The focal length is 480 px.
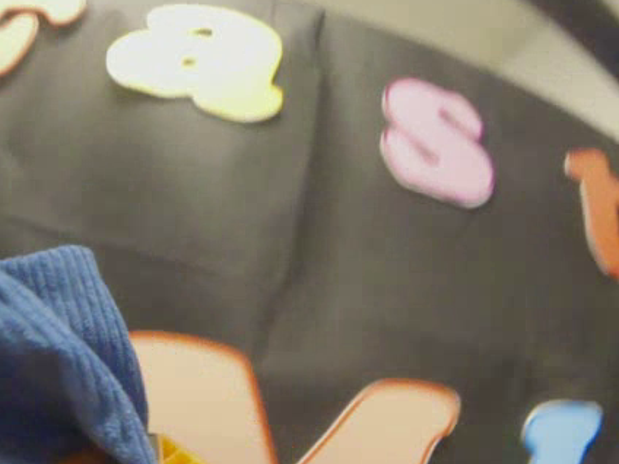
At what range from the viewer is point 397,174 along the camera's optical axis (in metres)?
0.613

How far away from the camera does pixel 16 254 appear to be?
392 mm

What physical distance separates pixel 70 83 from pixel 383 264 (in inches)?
18.55

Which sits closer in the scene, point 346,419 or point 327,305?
point 346,419

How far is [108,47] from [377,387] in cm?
61.1

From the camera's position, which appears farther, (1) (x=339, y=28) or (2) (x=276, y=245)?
(1) (x=339, y=28)

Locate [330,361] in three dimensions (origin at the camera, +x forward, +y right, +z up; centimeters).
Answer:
(42.2, 2.6, -13.3)

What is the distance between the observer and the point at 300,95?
63.8cm

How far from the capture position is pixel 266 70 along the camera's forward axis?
0.648m

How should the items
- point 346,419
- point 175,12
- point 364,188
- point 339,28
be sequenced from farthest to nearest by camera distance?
point 339,28, point 175,12, point 364,188, point 346,419

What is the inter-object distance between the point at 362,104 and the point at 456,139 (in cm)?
16.5

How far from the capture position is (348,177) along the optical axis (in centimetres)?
57.6

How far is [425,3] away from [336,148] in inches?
23.53

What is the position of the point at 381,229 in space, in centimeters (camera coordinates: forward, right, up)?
(54.3, 8.6, 0.3)

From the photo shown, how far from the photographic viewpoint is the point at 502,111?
0.814m

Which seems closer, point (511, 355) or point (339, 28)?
point (511, 355)

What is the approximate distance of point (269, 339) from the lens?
0.416 m

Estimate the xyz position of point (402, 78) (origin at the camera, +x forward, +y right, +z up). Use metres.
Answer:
(0.761, 0.178, 0.290)

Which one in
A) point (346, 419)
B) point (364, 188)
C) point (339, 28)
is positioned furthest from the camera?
point (339, 28)

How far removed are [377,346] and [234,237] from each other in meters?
0.191

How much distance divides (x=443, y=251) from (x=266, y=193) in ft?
0.754

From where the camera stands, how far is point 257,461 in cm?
35.0

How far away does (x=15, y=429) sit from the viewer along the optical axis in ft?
0.369
